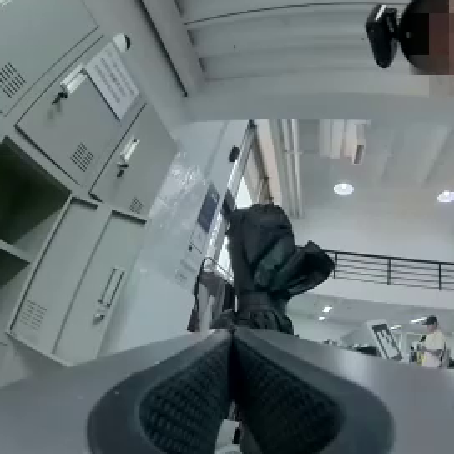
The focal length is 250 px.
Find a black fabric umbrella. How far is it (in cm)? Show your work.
Location: (276, 271)
Edges: (232, 264), (324, 279)
Apparent size = √((324 - 232)² + (279 - 264)²) = 93 px
True size ≈ 10.8 cm
Distance from the camera = focal length × true size / apparent size = 250 × 10.8 / 93 = 29.0 cm
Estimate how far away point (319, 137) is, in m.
4.451
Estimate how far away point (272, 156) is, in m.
4.914
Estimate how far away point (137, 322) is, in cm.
91.2
